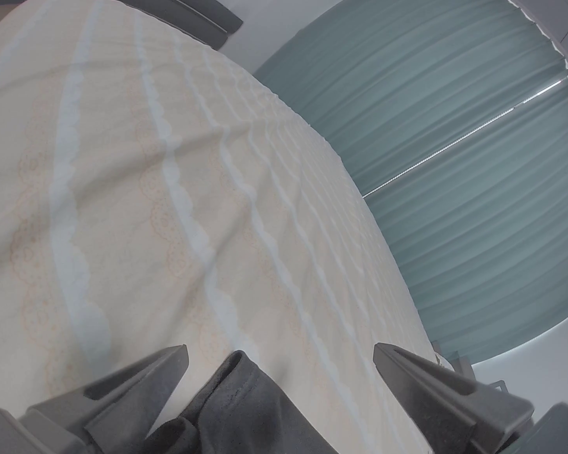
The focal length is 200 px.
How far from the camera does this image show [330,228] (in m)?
0.36

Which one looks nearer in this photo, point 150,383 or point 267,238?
point 150,383

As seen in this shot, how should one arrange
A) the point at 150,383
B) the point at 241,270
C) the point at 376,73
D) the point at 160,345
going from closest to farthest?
the point at 150,383 → the point at 160,345 → the point at 241,270 → the point at 376,73

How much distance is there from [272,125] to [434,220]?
4.620ft

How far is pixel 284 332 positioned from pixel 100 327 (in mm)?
125

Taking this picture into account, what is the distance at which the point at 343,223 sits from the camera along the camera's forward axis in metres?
0.46

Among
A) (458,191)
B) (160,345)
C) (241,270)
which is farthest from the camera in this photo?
(458,191)

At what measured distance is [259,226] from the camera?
0.19m

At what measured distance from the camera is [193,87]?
23.2cm

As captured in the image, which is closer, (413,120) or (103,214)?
(103,214)

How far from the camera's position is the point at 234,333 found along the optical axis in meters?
0.11

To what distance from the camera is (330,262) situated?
0.935 ft

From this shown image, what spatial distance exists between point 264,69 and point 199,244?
2391mm

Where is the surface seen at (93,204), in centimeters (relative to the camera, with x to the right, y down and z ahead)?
(-10.1, -1.5, 8.3)

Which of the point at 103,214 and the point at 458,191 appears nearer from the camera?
the point at 103,214

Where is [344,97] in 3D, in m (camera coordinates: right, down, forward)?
(0.491, -1.055, 1.477)

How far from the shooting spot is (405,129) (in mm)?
1292

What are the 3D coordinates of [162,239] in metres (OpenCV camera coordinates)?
(-0.072, 0.006, 0.108)

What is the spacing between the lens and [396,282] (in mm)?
741

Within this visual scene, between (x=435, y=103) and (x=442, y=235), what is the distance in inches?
38.29

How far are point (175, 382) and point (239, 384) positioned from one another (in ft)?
0.12

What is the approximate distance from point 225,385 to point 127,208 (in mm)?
113

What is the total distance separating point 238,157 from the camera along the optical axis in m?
0.23
